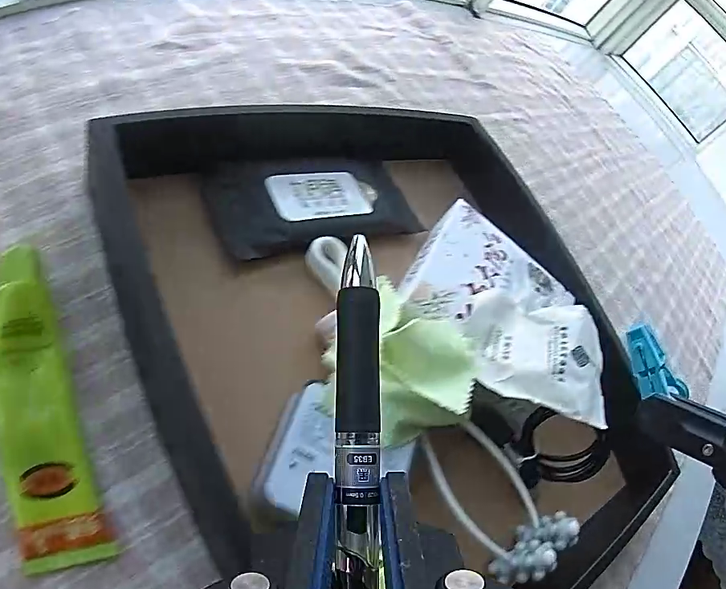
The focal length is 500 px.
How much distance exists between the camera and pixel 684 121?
1.172 meters

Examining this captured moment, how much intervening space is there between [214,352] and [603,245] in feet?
1.484

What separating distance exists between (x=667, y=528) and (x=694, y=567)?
78.6cm

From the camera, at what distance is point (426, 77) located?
1.732 feet

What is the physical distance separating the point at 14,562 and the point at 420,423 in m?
0.207

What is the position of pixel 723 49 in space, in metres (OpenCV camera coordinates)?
(0.996, -0.733, 0.986)

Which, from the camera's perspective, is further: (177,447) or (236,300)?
(236,300)

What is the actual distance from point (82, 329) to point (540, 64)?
84.7cm

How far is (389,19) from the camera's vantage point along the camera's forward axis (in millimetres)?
582

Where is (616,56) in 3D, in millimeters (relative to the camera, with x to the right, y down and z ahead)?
(755, -746, 1231)

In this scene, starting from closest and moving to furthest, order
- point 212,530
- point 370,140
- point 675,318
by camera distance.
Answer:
point 212,530 < point 370,140 < point 675,318

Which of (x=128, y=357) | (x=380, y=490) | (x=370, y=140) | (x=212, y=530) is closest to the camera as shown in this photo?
(x=380, y=490)

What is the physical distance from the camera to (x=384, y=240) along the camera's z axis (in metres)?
0.346

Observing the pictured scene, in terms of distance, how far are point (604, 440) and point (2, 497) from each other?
0.336 metres

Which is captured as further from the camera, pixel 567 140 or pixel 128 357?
pixel 567 140

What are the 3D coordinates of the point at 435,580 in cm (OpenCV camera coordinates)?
(1.3, 4.9, 7.5)

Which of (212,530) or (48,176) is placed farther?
(48,176)

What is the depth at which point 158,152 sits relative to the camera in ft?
0.906

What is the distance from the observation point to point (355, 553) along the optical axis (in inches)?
3.93

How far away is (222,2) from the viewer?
0.443m

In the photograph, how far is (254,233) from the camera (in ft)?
0.941

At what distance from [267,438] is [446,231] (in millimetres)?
178

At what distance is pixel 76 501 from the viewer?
0.176 meters
